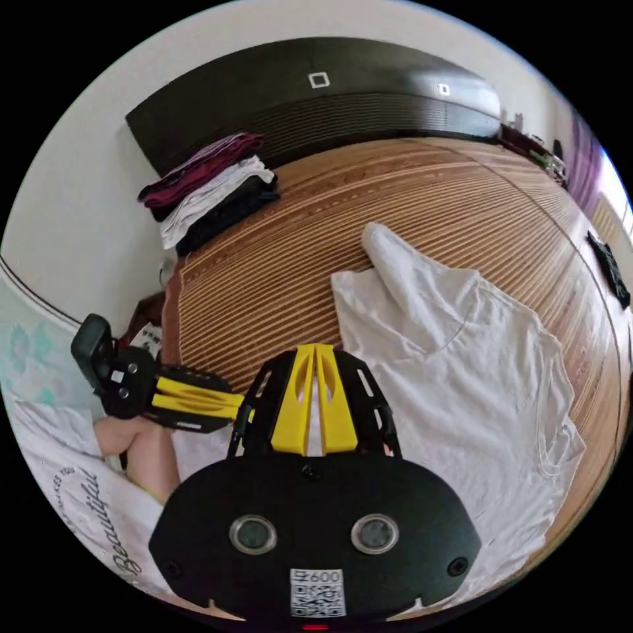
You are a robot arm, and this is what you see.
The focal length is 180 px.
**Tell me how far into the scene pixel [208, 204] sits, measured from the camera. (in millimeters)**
Around 467mm

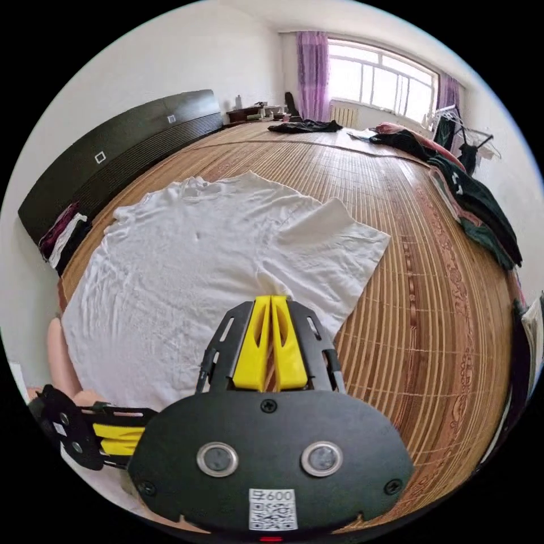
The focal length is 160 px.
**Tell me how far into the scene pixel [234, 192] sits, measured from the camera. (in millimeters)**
Around 375mm

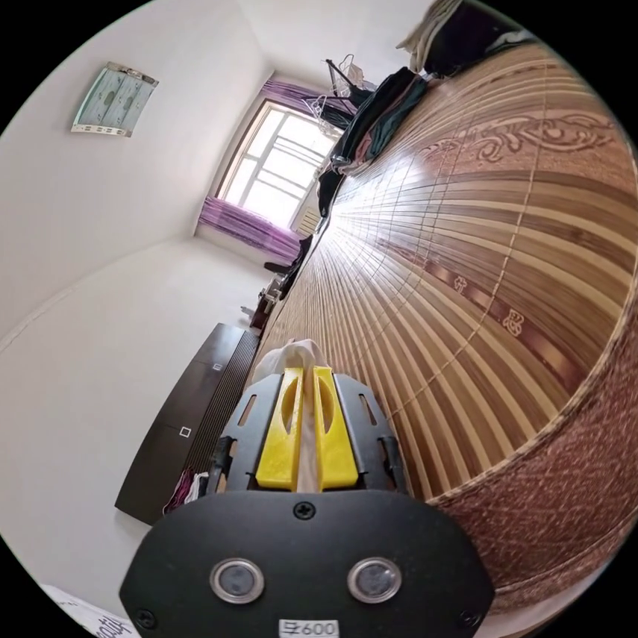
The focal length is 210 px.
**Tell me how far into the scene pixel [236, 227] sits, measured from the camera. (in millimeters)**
Around 4058mm

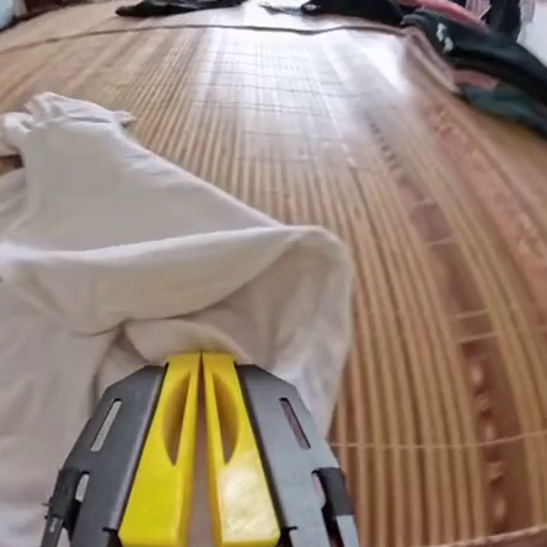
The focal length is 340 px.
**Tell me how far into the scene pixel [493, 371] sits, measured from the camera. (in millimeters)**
Around 229mm

